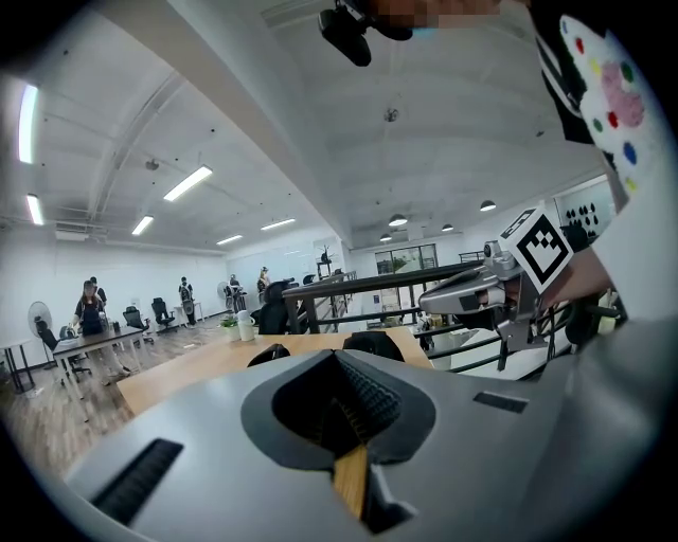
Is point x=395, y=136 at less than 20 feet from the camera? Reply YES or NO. YES
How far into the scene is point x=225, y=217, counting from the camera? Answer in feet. 15.8 feet
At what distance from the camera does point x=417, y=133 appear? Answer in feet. 8.4 feet
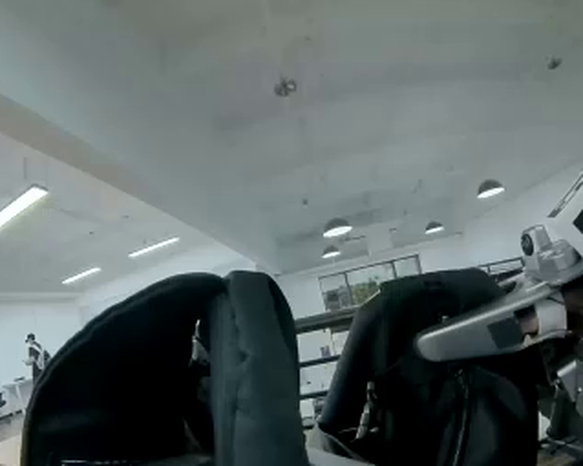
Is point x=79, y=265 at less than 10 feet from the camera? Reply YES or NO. NO
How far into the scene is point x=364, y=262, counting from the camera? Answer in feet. 25.1 feet
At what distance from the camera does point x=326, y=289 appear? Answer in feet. 24.2 feet
